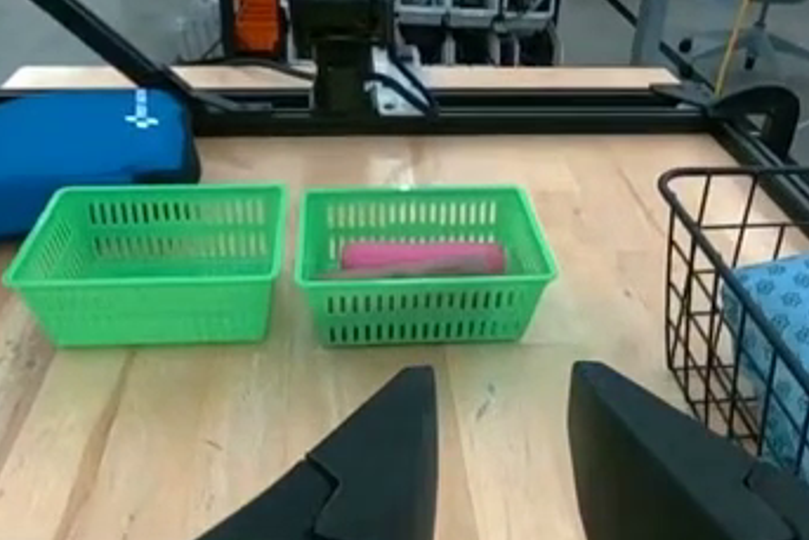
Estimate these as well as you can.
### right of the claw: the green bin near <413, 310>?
no

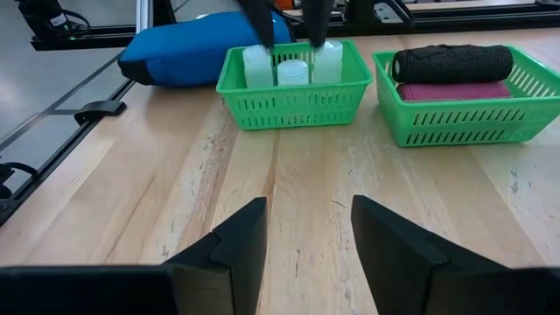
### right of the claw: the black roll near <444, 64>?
yes

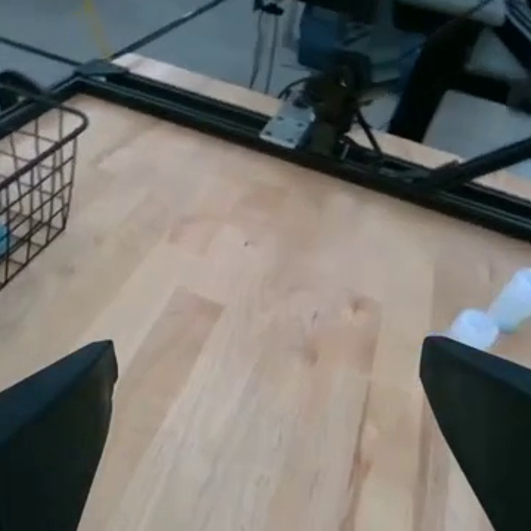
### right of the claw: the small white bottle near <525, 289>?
yes

